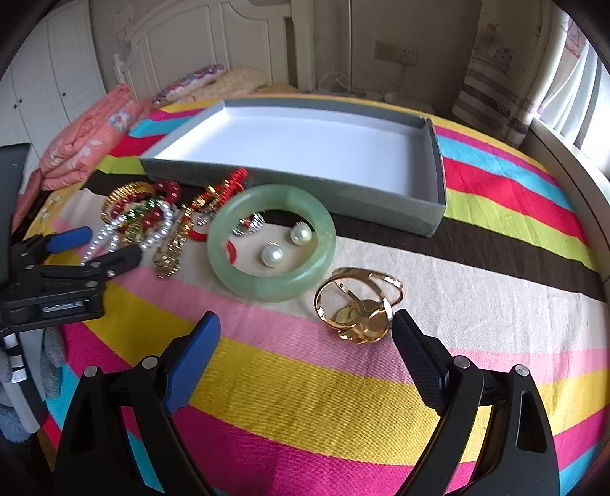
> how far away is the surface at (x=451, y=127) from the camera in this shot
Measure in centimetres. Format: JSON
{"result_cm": 27.8}
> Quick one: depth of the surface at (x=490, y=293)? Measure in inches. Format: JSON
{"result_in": 4.8}
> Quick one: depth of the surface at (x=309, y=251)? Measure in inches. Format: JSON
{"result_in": 5.9}
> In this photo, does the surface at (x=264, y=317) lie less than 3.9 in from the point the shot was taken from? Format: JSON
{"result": false}
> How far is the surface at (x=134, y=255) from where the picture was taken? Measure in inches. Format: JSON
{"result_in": 5.4}
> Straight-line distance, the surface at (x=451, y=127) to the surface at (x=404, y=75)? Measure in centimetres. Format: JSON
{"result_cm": 71.7}
